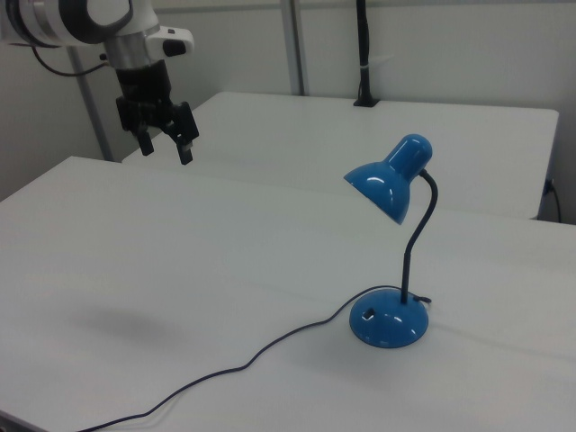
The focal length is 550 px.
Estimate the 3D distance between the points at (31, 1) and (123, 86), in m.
0.179
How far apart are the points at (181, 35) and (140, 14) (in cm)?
6.4
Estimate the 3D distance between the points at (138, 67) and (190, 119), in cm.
10.7
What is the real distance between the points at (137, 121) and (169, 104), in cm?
7.2
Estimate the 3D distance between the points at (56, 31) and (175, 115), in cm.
20.6
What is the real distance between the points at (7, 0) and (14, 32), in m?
0.041
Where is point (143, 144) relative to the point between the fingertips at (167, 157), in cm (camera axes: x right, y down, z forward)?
-4.3, -2.4, 0.7
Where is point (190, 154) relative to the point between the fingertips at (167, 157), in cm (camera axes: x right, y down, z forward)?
4.4, -0.2, -3.5
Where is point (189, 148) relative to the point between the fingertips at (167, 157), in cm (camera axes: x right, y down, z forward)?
4.4, -1.0, -4.1
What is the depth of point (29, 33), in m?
0.716
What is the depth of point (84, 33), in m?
0.690
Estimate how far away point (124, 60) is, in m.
0.790
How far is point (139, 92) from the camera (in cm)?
82.2
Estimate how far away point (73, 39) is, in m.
0.694
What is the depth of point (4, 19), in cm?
70.9
